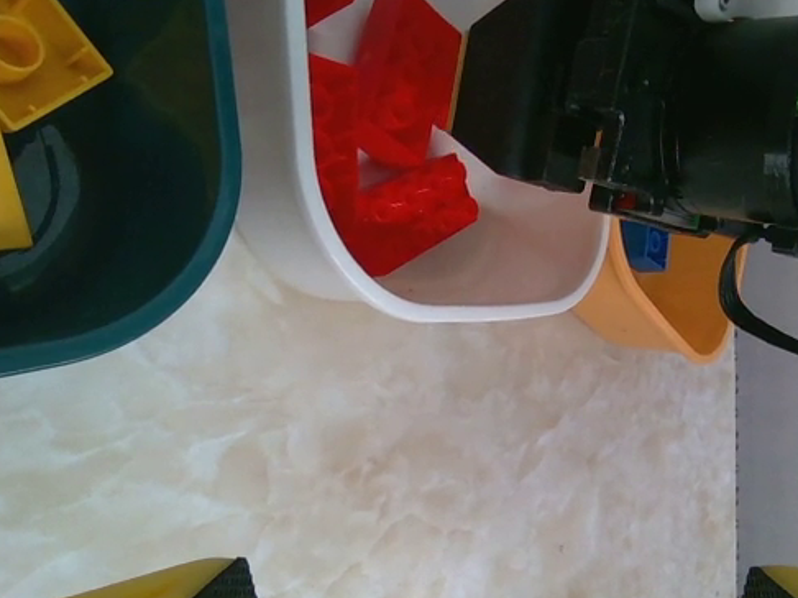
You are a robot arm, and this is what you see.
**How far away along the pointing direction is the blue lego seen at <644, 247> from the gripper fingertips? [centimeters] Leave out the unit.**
32.3

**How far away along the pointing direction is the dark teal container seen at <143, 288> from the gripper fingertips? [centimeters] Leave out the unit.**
7.2

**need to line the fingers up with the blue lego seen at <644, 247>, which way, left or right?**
right

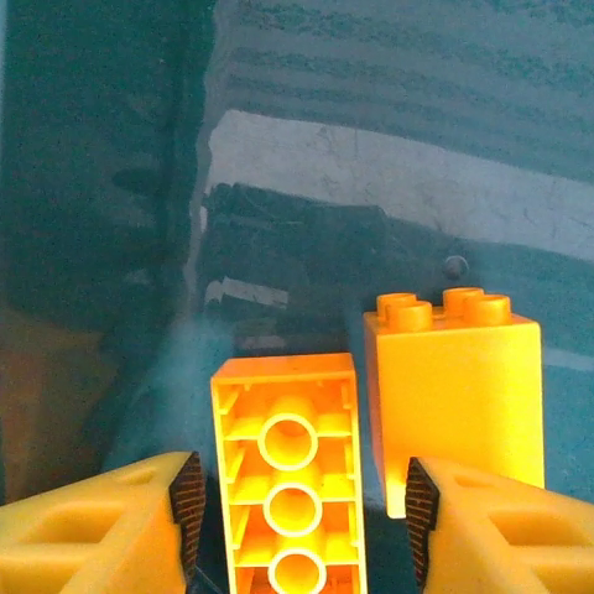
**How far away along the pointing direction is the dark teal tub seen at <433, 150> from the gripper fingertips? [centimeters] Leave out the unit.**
5.6

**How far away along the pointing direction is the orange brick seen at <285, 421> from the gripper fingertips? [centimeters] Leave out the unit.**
1.7

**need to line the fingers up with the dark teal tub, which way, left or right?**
right

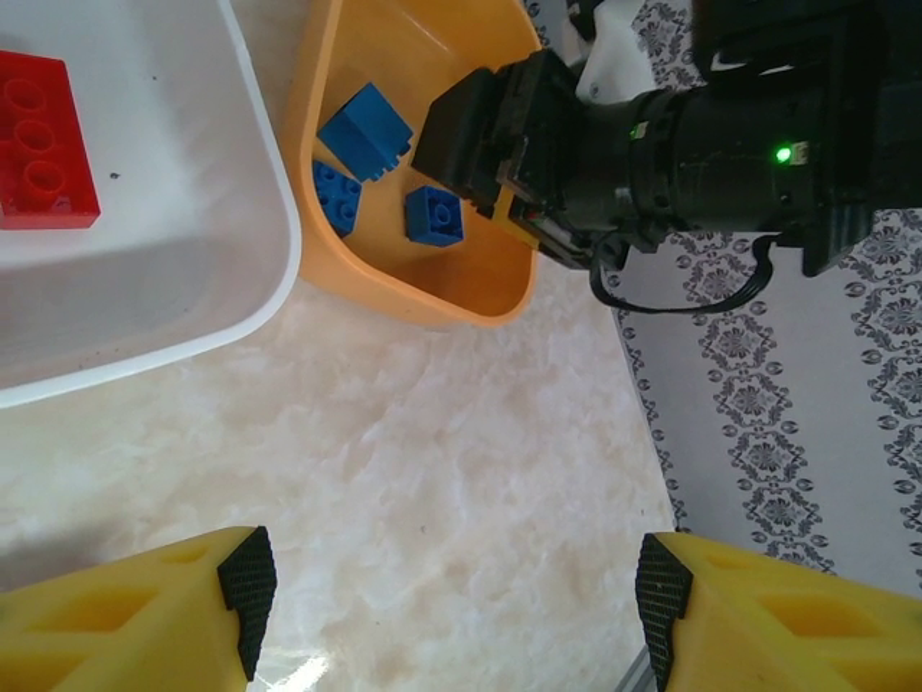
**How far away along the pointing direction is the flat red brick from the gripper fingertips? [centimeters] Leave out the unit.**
16.1

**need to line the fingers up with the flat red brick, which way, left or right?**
left

